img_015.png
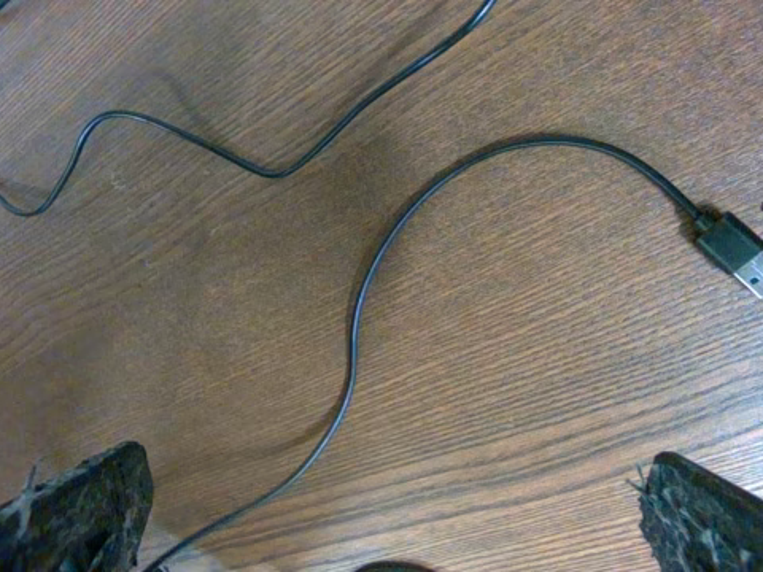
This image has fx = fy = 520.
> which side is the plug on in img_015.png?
right
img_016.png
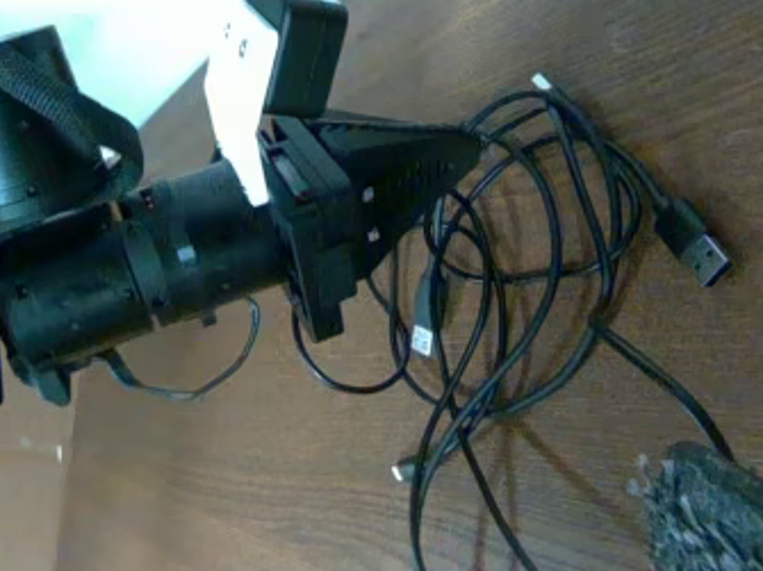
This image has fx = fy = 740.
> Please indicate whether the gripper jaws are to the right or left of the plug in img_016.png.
left
